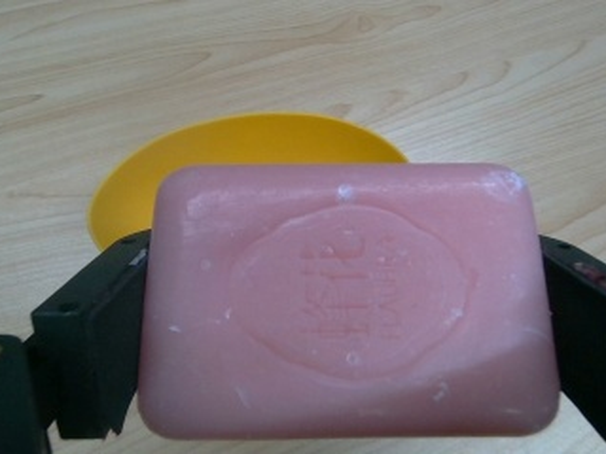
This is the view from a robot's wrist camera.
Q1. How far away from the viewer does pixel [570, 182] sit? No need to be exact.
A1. 24 cm

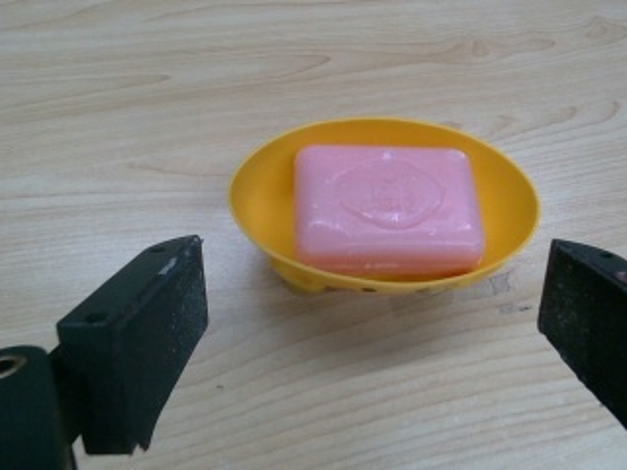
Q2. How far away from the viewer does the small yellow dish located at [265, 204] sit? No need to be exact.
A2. 18 cm

